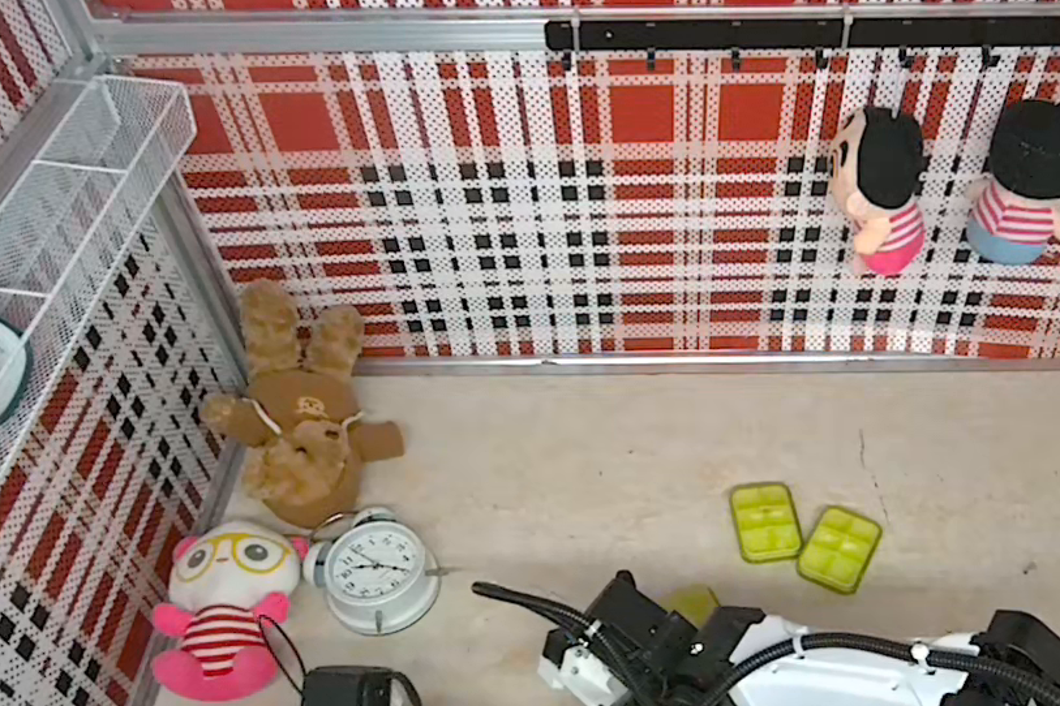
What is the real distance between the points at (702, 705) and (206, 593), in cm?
56.1
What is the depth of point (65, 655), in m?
0.895
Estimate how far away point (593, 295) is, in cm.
122.4
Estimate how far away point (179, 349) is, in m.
1.117
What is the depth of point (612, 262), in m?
1.179
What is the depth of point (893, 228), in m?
1.005
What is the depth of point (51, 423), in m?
0.879
